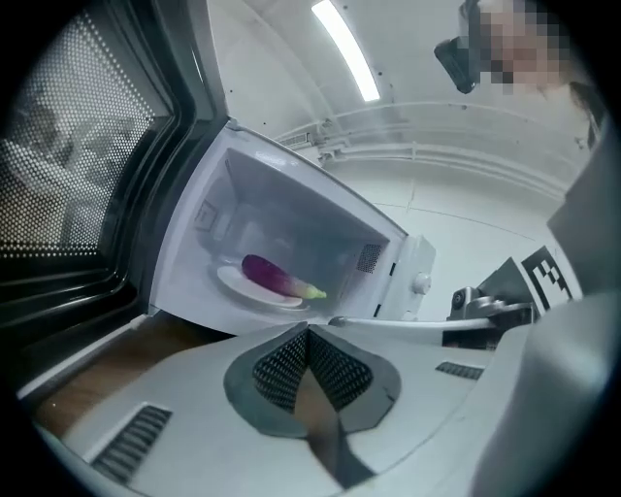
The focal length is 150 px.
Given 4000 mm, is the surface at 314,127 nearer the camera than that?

yes

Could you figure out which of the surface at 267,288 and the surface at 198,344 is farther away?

the surface at 267,288

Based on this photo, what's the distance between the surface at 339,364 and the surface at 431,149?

2437 mm

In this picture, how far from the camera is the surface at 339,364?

67 mm

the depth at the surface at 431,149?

1370 mm

